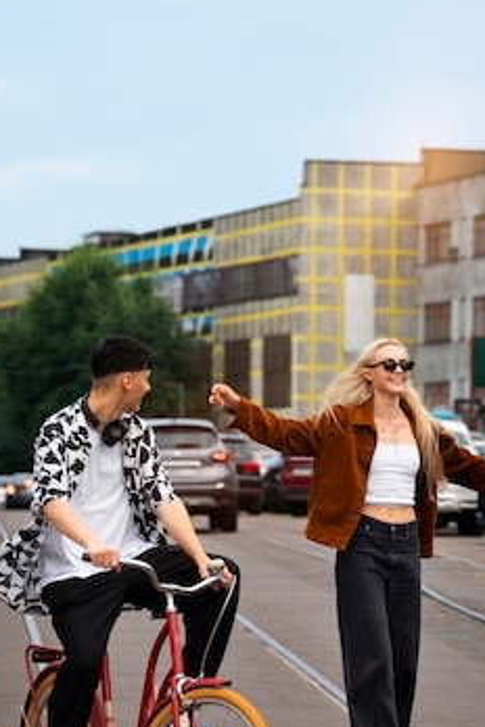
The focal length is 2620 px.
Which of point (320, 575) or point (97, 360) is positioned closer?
point (97, 360)

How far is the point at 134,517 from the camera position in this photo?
329 inches

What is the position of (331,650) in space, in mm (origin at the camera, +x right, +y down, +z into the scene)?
(583, 1889, 17153)

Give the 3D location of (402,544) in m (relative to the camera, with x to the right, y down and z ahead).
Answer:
(0.58, 0.66, 9.53)

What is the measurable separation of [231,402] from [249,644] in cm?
873

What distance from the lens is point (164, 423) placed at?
39.4 m

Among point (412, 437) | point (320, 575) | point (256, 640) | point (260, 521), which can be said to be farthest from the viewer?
point (260, 521)

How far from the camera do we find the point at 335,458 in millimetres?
9418

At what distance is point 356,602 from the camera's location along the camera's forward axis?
9.44 meters

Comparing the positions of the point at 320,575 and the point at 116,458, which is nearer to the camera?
the point at 116,458

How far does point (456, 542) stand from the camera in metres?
37.9

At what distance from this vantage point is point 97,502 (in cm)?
828

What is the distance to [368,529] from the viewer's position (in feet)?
31.1

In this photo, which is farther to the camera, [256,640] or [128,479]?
[256,640]

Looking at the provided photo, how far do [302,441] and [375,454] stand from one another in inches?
11.2

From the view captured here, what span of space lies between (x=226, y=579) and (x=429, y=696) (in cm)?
624

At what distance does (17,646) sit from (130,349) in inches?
378

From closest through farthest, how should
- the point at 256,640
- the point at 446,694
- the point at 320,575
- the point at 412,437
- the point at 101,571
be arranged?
the point at 101,571
the point at 412,437
the point at 446,694
the point at 256,640
the point at 320,575

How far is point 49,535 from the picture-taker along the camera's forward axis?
27.2 ft

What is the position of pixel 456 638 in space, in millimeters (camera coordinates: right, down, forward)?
(1514, 1943, 18426)

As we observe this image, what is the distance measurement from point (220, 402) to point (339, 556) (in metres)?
0.80

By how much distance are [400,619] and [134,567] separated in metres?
1.77

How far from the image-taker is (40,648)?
861 cm
